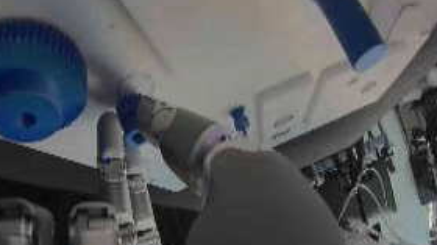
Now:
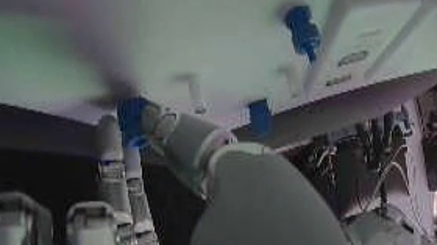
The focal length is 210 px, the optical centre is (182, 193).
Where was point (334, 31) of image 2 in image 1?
[262, 111]
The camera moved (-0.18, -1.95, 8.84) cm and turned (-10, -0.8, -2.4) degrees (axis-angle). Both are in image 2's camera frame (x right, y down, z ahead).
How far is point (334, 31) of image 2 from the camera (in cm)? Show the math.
In image 1: (262, 111)
Lens distortion: too large to triangulate
Depth ≈ 8.6 cm
